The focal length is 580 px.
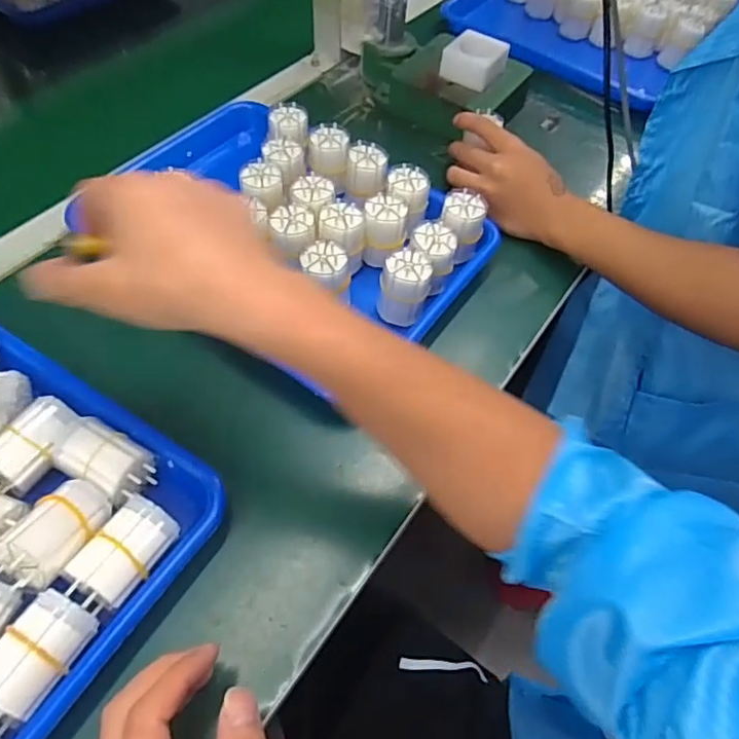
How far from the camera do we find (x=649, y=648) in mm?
237

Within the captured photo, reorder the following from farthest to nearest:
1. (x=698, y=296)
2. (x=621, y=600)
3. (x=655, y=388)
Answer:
(x=655, y=388) > (x=698, y=296) > (x=621, y=600)

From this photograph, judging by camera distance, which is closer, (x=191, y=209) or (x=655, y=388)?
(x=191, y=209)

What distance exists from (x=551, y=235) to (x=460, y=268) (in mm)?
98

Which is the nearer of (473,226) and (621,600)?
(621,600)

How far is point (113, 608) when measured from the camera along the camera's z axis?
13.57 inches

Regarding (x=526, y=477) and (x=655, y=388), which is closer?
(x=526, y=477)

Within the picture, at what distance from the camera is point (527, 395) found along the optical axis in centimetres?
68.7

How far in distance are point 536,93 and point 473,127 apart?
0.226 meters

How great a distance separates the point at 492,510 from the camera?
314mm

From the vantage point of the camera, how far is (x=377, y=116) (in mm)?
688

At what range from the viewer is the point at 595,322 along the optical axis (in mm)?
643

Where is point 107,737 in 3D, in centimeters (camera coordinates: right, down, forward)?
(-12.5, 17.6, 28.6)

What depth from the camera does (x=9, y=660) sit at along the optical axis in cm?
31.1

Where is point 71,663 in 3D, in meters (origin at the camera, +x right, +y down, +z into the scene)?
(-0.163, 0.160, 0.326)

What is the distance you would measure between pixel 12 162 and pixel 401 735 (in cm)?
180.3

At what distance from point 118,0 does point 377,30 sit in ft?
1.385

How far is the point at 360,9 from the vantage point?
66.6cm

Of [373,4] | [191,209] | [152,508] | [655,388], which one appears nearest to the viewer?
[191,209]

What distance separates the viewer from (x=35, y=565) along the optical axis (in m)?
0.325

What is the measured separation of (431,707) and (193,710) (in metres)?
0.211

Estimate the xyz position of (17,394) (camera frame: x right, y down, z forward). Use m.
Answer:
(-0.241, 0.017, 0.404)

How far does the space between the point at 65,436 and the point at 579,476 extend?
31.7 cm
